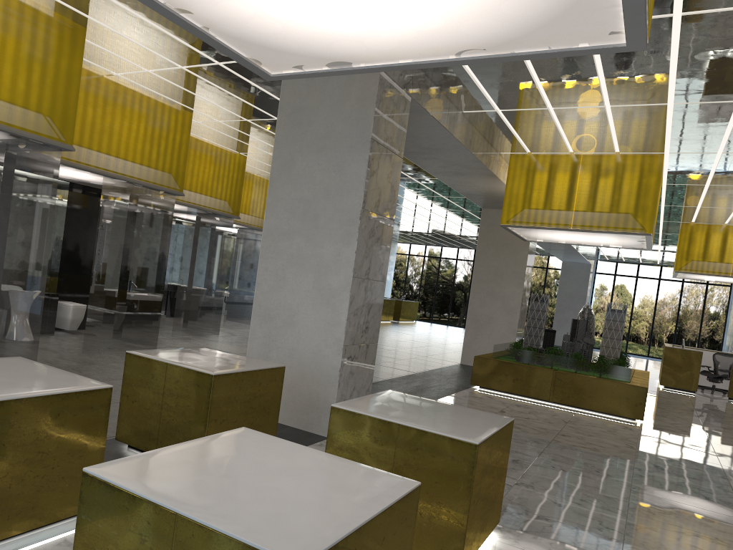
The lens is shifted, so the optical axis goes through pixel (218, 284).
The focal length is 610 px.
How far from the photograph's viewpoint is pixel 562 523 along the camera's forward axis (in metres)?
6.60

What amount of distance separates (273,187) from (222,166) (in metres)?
9.56

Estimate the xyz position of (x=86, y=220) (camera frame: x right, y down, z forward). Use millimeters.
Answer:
(-3580, -1743, 16624)

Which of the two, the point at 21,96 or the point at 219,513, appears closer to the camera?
the point at 219,513

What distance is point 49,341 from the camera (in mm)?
14183

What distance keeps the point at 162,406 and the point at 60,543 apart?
2.23 m

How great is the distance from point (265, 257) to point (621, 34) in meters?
6.05

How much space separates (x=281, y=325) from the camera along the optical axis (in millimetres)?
9436

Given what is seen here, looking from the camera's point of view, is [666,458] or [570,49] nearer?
[570,49]

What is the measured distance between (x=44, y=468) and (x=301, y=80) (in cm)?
710

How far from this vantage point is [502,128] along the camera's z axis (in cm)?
1283

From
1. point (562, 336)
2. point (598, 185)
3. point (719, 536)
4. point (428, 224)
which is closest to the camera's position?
point (719, 536)

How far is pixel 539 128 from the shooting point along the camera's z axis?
1248 centimetres

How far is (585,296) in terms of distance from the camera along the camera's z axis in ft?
125

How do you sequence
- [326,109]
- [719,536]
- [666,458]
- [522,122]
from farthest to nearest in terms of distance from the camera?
1. [522,122]
2. [666,458]
3. [326,109]
4. [719,536]

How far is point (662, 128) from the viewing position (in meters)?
11.4

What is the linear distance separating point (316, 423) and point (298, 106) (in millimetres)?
4830

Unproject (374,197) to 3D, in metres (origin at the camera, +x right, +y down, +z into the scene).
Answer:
(2.32, -1.29, 9.07)

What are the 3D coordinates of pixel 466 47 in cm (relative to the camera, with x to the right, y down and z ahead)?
(188, -178, 460)

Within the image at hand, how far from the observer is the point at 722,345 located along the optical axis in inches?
1439

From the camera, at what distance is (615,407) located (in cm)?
1374

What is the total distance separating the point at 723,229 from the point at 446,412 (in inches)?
849

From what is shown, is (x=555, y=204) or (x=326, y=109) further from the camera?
(x=555, y=204)
